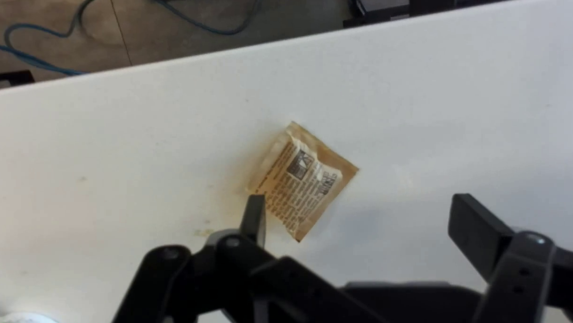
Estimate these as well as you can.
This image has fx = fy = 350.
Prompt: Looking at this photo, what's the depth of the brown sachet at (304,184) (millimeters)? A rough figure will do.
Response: Close to 191 mm.

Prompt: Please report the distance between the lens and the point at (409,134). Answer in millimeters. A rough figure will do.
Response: 188 mm or so.

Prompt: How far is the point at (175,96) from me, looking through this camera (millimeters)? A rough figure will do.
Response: The camera is 186 mm from the point at (175,96).

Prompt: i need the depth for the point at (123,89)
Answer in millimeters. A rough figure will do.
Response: Somewhere near 186 mm.

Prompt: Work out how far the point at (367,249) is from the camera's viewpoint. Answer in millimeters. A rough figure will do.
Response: Approximately 217 mm.

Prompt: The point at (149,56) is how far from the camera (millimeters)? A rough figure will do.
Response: 1064 mm or so.

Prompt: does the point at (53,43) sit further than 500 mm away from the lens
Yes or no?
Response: yes

